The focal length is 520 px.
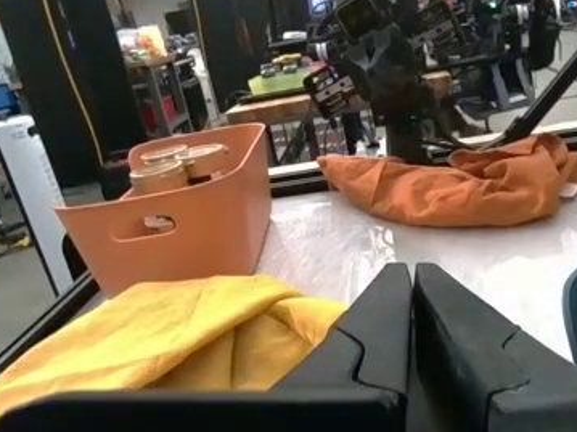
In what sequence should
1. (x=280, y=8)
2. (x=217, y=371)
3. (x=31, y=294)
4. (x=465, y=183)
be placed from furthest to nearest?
(x=280, y=8), (x=31, y=294), (x=465, y=183), (x=217, y=371)

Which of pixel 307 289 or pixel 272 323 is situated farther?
pixel 307 289

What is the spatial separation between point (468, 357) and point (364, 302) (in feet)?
0.071

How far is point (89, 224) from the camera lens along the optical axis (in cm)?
50.6

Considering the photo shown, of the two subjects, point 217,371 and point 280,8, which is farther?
point 280,8

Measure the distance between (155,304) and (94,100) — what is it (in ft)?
13.950

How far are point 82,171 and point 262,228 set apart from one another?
4.340m

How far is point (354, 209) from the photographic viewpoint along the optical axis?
2.228 ft

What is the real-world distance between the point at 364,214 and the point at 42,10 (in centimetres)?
429.1

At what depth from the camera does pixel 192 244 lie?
507mm

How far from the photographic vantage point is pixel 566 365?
0.197 feet

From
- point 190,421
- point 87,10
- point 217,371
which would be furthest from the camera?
point 87,10

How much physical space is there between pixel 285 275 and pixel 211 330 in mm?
174

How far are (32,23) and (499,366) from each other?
15.792ft

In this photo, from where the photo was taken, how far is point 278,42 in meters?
3.434

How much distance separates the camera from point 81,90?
432.8cm

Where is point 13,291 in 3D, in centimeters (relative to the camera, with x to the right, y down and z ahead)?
(-155.3, 43.0, 324.6)

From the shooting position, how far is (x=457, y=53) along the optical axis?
56.7cm

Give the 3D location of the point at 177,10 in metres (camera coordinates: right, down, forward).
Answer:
(-1.024, -1.937, 5.026)

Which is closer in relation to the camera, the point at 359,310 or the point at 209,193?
the point at 359,310

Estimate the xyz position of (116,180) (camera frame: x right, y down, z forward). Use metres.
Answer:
(-1.218, -0.258, 3.964)

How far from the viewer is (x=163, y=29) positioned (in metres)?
5.107

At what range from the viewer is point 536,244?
48.0 centimetres
